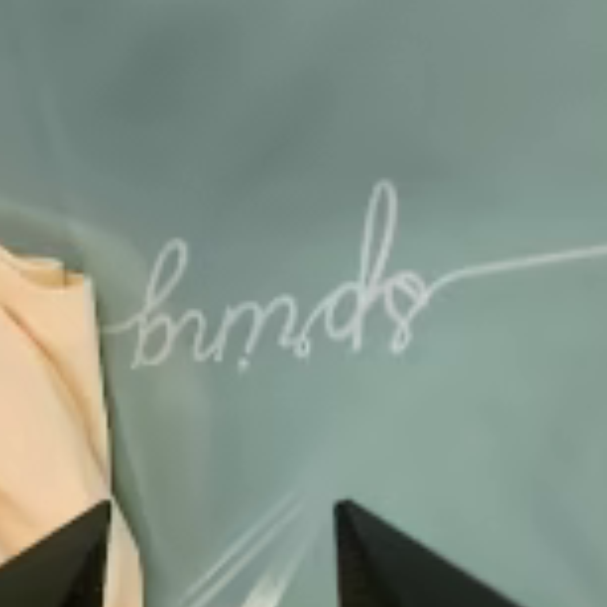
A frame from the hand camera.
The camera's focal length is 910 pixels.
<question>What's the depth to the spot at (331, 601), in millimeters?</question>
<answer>Somewhere near 282 mm.</answer>
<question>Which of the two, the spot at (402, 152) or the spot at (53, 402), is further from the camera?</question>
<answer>The spot at (53, 402) is further away.</answer>
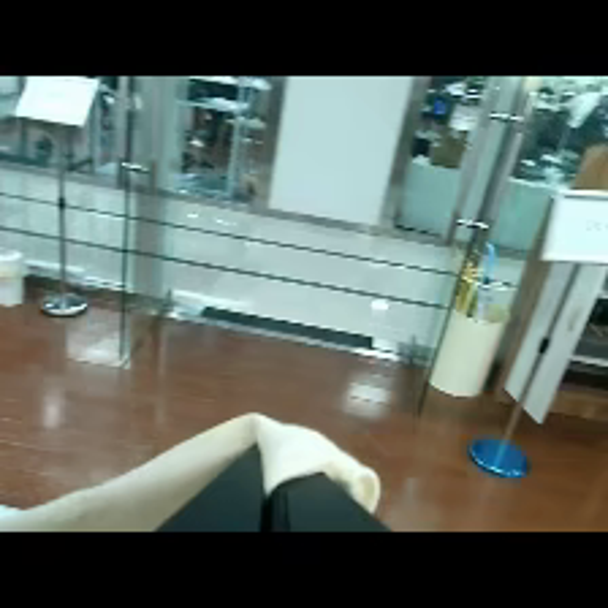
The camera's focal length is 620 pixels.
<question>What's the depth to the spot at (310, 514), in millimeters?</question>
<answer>Somewhere near 138 mm.</answer>
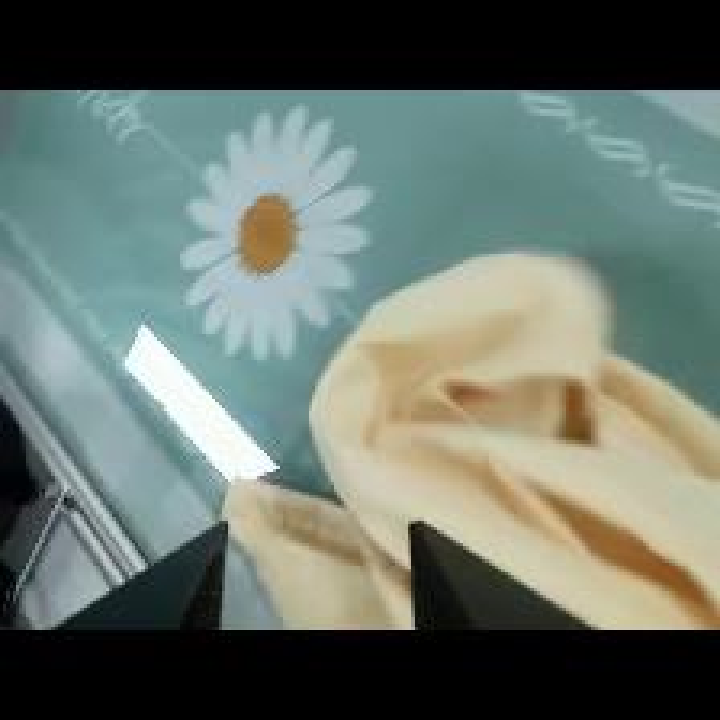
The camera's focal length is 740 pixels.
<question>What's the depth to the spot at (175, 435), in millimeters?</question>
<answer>Somewhere near 448 mm.</answer>
